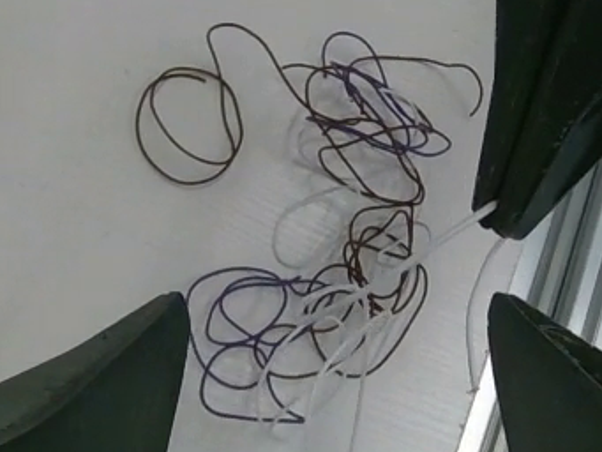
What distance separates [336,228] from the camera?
15.86 inches

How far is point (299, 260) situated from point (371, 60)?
0.447 ft

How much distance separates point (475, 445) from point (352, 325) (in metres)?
0.097

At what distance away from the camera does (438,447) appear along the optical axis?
378 millimetres

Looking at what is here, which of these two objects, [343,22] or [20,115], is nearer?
[20,115]

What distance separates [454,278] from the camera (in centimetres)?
40.4

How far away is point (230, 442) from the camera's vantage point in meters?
0.367

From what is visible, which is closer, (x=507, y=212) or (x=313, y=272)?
(x=507, y=212)

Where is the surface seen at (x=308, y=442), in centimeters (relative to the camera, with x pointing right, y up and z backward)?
(0.2, -11.7, -37.1)

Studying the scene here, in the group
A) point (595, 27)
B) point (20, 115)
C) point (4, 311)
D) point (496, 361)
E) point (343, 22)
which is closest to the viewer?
point (595, 27)

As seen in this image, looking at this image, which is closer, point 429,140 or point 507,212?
point 507,212

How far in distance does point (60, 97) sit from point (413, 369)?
0.840ft

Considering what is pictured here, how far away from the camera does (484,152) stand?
0.149 meters

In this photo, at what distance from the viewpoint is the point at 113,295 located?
1.246 feet

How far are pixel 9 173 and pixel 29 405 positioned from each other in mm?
333

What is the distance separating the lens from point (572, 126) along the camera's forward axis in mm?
128

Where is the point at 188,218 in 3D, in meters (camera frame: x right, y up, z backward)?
(-0.066, 0.004, -0.395)

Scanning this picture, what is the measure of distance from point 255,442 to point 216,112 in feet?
0.623

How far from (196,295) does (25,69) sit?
16.7 cm

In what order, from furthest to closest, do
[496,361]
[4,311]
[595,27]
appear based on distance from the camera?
[4,311]
[496,361]
[595,27]

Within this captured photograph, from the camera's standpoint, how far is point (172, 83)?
1.365ft

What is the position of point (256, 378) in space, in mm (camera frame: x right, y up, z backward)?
(-26, -83, -376)

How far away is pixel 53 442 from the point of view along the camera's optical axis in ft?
0.279
